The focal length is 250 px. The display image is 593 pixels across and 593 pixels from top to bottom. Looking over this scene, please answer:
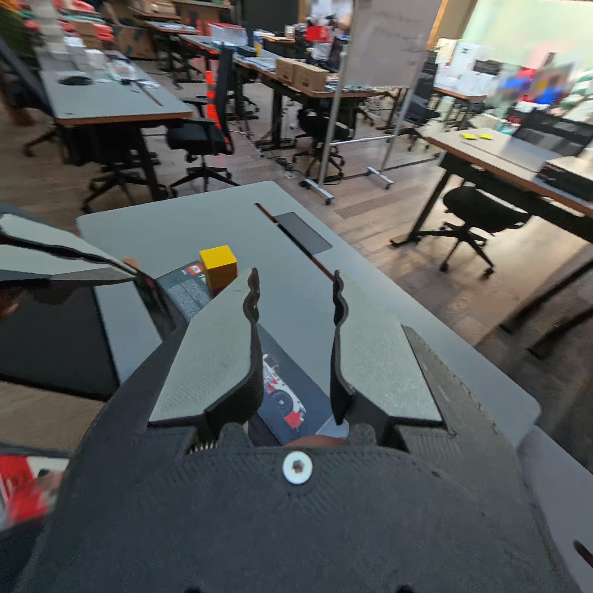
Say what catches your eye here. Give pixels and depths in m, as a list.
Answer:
- box [189, 288]: 0.348 m
- yellow top cube [219, 266]: 0.206 m

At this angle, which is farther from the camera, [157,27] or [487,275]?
[157,27]

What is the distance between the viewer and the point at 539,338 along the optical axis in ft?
5.542

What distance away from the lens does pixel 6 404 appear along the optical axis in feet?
3.659

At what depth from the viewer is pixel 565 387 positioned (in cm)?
147.0

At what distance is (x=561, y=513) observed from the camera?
0.497 m

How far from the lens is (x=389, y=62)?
2.069 meters

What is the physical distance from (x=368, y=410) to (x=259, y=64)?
11.734 ft

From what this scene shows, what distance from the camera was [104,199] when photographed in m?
2.204

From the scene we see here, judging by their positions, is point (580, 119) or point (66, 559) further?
point (580, 119)

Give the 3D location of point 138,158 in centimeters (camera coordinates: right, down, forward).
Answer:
(-110.6, -96.9, 174.5)

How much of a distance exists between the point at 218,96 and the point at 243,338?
7.957 ft

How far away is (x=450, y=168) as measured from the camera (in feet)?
5.227

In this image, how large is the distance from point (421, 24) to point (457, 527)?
3.100 metres

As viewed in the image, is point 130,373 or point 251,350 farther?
point 130,373

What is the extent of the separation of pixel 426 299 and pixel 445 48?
6086 mm

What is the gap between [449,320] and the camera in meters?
1.705

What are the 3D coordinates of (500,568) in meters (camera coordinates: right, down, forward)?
(0.031, 0.042, 0.038)
